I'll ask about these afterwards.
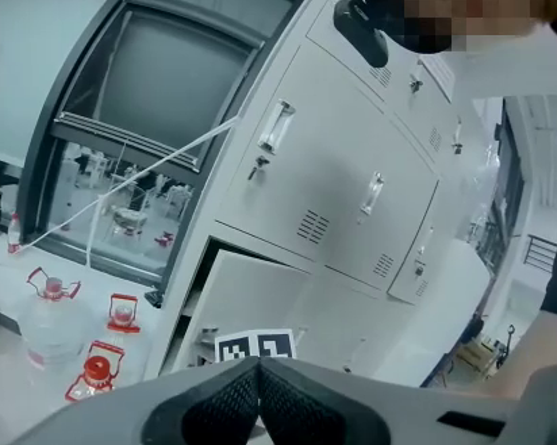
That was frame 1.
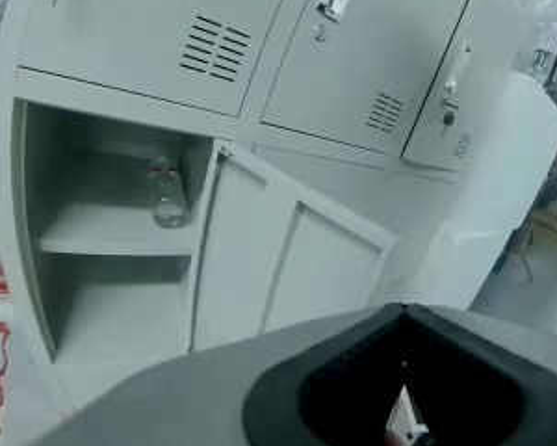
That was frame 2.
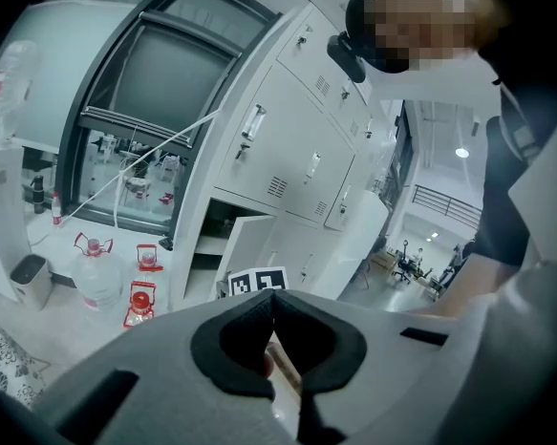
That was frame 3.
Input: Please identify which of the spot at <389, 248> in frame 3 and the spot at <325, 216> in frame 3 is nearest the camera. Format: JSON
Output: {"value": "spot at <325, 216> in frame 3"}
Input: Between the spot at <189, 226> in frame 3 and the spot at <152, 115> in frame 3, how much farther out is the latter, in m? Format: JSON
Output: {"value_m": 0.238}
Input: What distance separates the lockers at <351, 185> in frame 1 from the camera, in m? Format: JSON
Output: {"value_m": 0.483}
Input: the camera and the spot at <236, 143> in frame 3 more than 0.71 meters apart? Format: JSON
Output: {"value": false}
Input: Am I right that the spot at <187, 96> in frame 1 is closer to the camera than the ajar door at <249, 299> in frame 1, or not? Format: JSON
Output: {"value": false}
